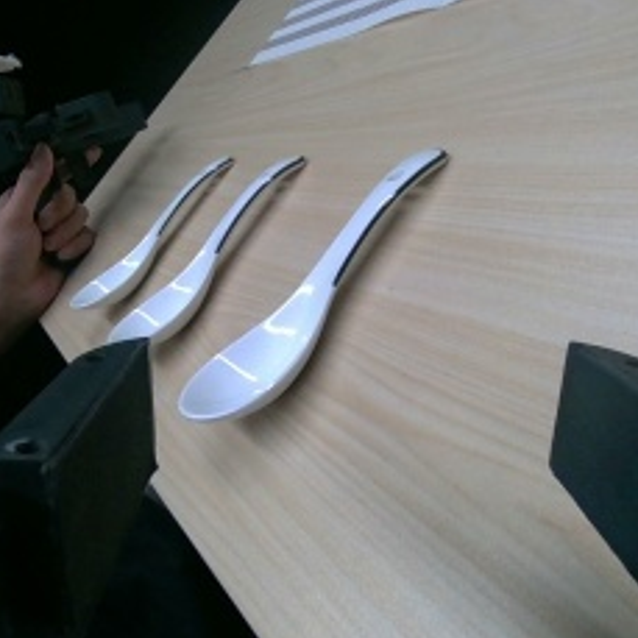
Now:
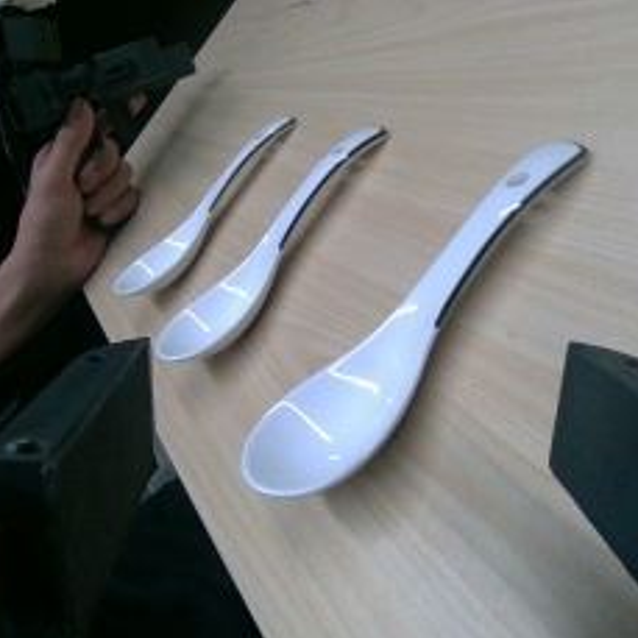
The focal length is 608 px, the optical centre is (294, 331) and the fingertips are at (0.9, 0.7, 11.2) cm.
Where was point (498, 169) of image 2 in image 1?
[383, 174]
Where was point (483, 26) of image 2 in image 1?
[379, 76]
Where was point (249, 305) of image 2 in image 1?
[191, 298]
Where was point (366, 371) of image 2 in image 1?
[282, 326]
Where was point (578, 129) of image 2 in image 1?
[443, 140]
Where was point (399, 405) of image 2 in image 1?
[306, 343]
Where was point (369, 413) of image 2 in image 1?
[285, 352]
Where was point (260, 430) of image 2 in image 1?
[196, 378]
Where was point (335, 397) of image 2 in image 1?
[259, 345]
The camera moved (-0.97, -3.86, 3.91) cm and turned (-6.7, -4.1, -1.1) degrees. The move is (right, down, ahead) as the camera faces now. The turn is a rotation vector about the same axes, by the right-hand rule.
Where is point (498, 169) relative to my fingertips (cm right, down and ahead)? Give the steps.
In image 1: (383, 174)
Lens distortion: small
Corrected for the turn = (383, 174) rotated by (6.7, 4.1, 1.1) degrees = (436, 95)
Parallax in y = 95 - 169 = -74 px
Pixels from centre = 95 - 331 = -236 px
Depth = (focal length * move down - pixels from centre * move ahead) / parallax = (608 * (-3.86) - (-236) * 3.91) / (-74) = (-2346.88 - (-922.76)) / (-74) = -1424.12 / (-74) = 19.2 cm
Right of the camera = (x - centre x) * depth / focal length = (498 - 294) * 19.2 / 608 = 6.4 cm
Down from the camera = (y - centre y) * depth / focal length = (169 - 331) * 19.2 / 608 = -5.1 cm
From the fingertips = (right, down, depth) - fingertips = (6.4, -5.1, 19.2) - (0.9, 0.7, 11.2) = (5.5, -5.8, 8.0) cm
Is that point where the fingertips would close? no
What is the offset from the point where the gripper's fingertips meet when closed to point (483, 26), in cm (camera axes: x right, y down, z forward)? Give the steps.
In image 1: (379, 76)
Lens distortion: small
Corrected for the turn = (379, 76) rotated by (6.7, 4.1, 1.1) degrees = (436, -14)
Parallax in x = 436 - 483 = -47 px
Pixels from centre = 436 - 294 = 142 px
Depth = (focal length * move right - pixels from centre * move ahead) / parallax = (608 * (-0.97) - 142 * 3.91) / (-47) = (-589.76 - 555.22) / (-47) = -1144.98 / (-47) = 24.4 cm
Right of the camera = (x - centre x) * depth / focal length = (483 - 294) * 24.4 / 608 = 7.6 cm
Down from the camera = (y - centre y) * depth / focal length = (26 - 331) * 24.4 / 608 = -12.2 cm
From the fingertips = (right, down, depth) - fingertips = (7.6, -12.2, 24.4) - (0.9, 0.7, 11.2) = (6.7, -12.9, 13.2) cm
Is that point where the fingertips would close? no
